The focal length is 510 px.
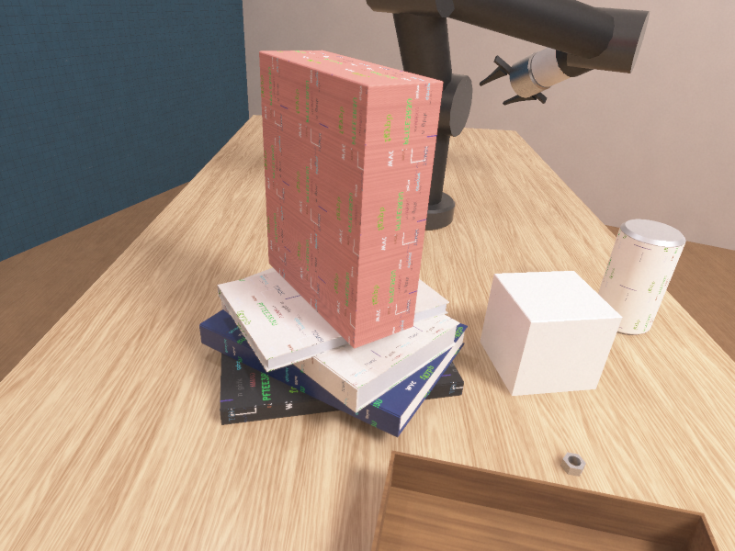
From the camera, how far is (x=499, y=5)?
0.642 meters

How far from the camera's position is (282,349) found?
0.412m

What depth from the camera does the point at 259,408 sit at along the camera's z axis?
0.441 metres

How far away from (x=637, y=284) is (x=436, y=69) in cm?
37.5

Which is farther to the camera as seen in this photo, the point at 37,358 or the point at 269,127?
the point at 37,358

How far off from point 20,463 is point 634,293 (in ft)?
1.983

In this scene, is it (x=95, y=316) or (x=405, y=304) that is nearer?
(x=405, y=304)

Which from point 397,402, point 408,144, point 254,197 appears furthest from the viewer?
point 254,197

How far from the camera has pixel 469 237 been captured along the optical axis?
2.643 feet

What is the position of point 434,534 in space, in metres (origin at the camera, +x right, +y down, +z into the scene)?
(0.047, 0.184, 0.361)

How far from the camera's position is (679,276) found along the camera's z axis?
2.496m

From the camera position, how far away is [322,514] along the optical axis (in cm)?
37.3

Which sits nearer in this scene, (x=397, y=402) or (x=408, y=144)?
(x=408, y=144)

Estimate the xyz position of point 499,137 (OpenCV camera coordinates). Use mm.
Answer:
(356, -373, 1373)

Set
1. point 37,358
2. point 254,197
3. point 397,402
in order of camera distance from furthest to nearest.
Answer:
point 254,197 → point 37,358 → point 397,402

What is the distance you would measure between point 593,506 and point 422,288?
0.235 m

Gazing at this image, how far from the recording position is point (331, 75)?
1.139 feet

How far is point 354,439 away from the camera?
436 millimetres

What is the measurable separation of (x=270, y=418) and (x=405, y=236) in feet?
0.664

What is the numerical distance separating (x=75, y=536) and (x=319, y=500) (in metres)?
0.167

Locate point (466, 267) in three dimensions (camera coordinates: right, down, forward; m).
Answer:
(0.139, -0.011, 0.717)

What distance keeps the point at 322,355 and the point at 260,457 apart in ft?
0.314

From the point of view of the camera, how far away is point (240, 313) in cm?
45.2
